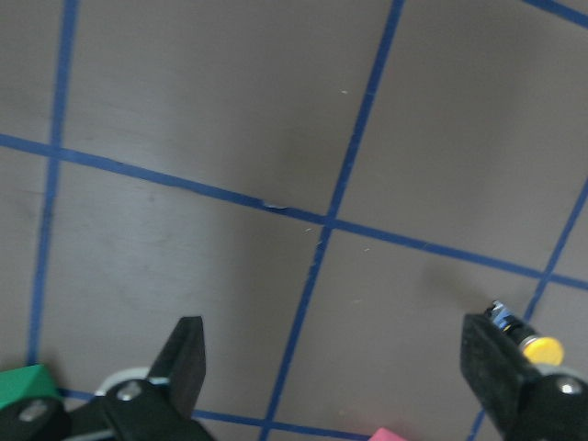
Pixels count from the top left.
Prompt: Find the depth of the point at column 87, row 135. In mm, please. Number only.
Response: 351

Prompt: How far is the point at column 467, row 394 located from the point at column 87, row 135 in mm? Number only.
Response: 465

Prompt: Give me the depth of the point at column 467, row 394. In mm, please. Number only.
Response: 480

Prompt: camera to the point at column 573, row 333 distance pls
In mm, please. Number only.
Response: 473

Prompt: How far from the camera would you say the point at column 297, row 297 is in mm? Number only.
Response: 419

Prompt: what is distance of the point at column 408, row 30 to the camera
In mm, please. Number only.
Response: 358

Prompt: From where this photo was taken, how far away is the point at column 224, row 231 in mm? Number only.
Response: 390

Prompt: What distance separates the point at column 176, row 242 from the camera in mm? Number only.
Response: 388

